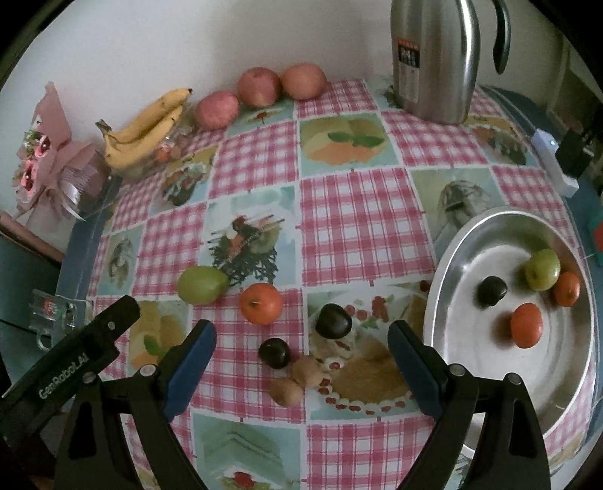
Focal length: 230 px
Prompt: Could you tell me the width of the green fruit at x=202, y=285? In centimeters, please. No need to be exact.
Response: 4 centimeters wide.

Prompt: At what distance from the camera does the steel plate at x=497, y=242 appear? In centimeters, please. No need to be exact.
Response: I'd say 17 centimeters.

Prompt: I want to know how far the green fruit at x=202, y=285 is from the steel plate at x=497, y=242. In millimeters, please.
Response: Somewhere around 297 millimeters.

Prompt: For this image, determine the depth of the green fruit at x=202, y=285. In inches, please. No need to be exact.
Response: It's 8 inches away.

